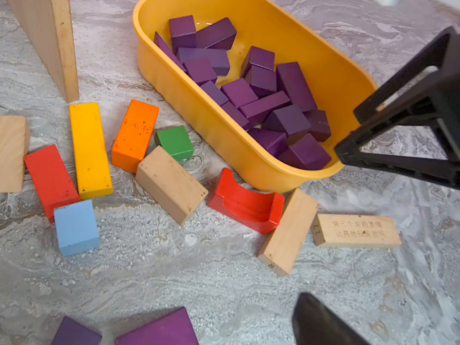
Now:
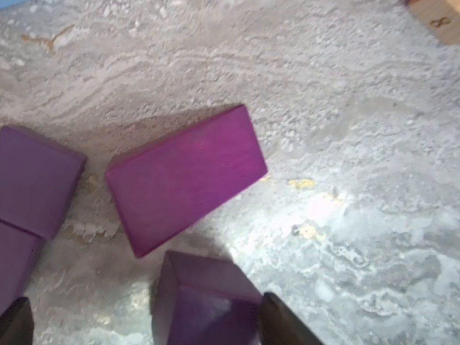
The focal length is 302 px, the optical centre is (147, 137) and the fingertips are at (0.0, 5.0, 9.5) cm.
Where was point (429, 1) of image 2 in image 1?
[262, 255]
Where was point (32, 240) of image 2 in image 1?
out of view
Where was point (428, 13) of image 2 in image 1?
[265, 261]
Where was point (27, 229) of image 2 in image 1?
out of view
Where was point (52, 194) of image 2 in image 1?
out of view
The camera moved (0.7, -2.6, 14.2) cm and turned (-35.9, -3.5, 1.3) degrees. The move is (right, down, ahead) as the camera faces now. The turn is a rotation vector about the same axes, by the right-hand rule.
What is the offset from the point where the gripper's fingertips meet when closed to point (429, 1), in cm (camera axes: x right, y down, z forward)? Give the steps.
In image 1: (262, 255)
Lens distortion: small
Without the rotation = (262, 255) rotated by (35.9, 3.5, -1.3) degrees = (280, 56)
Shift in x = 280 − 429 = -149 px
Pixels from centre = 280 − 147 = 133 px
Depth = (focal length × move right − pixels from centre × move ahead) ÷ shift = (302 × 0.7 − 133 × 14.2) ÷ (-149) = (211.4 − 1888.6) ÷ (-149) = -1677.2 ÷ (-149) = 11.3 cm
Right of the camera ≈ 10.6 cm
Down from the camera ≈ -4.8 cm
Offset = (right, down, depth) − fingertips = (10.6, -4.8, 11.3) − (0.0, 5.0, 9.5) = (10.6, -9.8, 1.8) cm
Between the fingers? no
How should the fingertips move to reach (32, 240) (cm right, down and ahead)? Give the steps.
In image 1: out of view, so can't triangulate
Depth by eye ≈ 10.7 cm
Right of the camera ≈ -4.1 cm
Down from the camera ≈ 3.4 cm
Offset = (right, down, depth) − fingertips = (-4.1, 3.4, 10.7) − (0.0, 5.0, 9.5) = (-4.1, -1.6, 1.2) cm
Between the fingers? no
